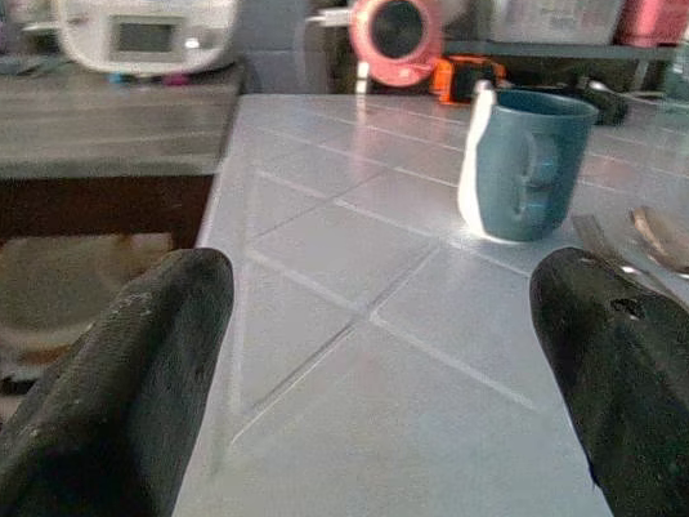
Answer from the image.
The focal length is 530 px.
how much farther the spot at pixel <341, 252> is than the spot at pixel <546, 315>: 25.6 centimeters
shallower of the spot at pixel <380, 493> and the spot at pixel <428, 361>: the spot at pixel <380, 493>
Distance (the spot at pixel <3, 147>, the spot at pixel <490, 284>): 51.3 centimeters
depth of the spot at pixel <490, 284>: 31.7 centimeters
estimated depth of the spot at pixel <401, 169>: 51.3 centimeters
